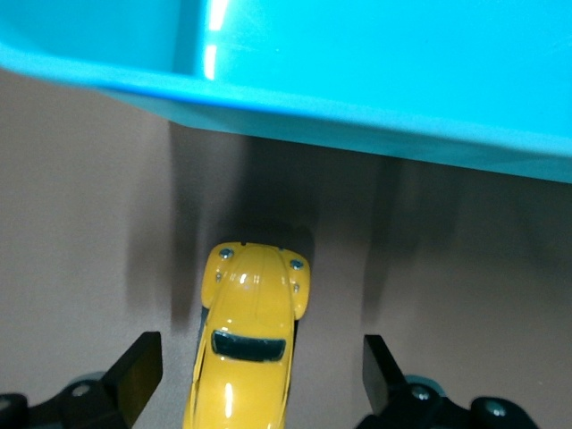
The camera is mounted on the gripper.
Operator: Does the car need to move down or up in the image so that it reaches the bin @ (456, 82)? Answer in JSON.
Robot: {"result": "up"}
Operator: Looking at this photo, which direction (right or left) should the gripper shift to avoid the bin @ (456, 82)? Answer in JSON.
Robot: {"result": "left"}
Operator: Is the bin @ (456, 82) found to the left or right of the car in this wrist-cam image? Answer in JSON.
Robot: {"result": "right"}
